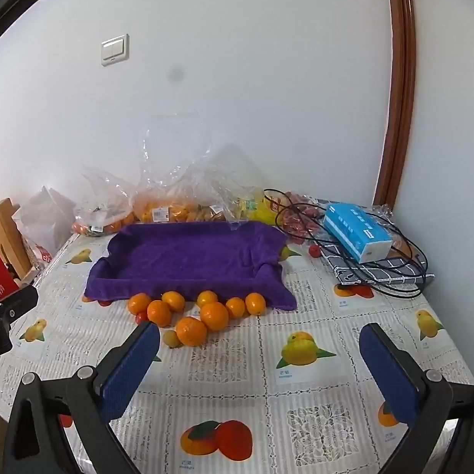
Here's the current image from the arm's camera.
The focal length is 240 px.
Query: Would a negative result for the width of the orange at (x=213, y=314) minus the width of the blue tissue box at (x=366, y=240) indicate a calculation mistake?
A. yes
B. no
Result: B
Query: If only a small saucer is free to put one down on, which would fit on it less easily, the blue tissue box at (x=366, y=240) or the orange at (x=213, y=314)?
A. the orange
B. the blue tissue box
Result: B
